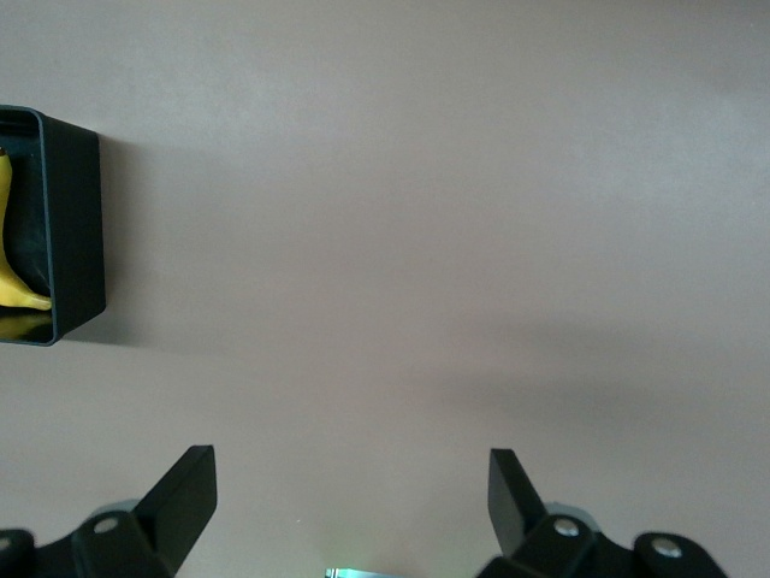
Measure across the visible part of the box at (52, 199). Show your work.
True size ≈ 22.5 cm
Endpoints: (52, 119), (52, 343)
Size in pixels = 343 − 119 = 224 px
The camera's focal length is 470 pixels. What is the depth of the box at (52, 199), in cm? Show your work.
Depth = focal length × true size ÷ size in pixels = 470 × 22.5 ÷ 224 = 47.2 cm
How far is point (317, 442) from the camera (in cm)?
61.2
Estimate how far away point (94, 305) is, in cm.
55.3
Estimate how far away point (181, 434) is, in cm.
61.4
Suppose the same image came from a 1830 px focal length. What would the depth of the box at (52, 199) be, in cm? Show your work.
Depth = focal length × true size ÷ size in pixels = 1830 × 22.5 ÷ 224 = 183.8 cm
